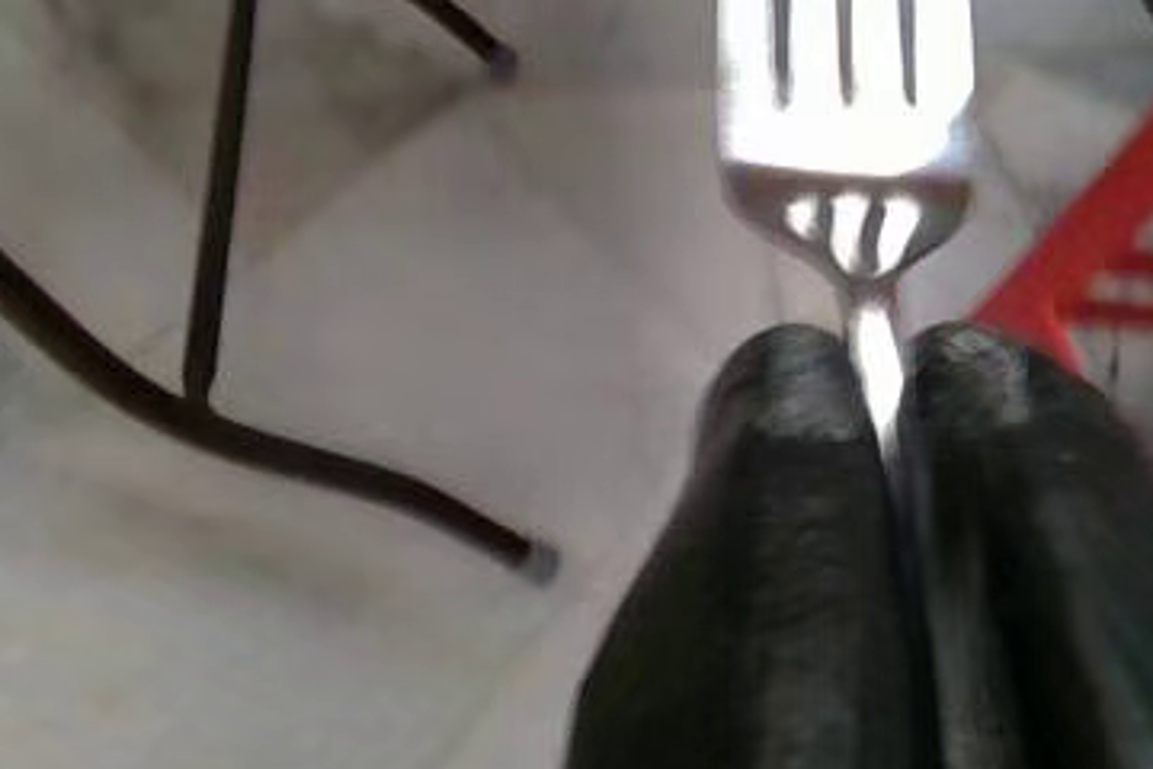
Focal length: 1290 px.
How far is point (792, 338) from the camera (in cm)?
8.8
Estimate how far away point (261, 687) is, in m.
0.729
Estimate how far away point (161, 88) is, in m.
0.910
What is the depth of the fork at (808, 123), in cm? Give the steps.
Real span ≈ 2.2 cm
Edges: (719, 123), (965, 123)
Apparent span = 965 − 719 = 246 px
Depth = focal length × real span / apparent span = 1290 × 2.2 / 246 = 11.5 cm
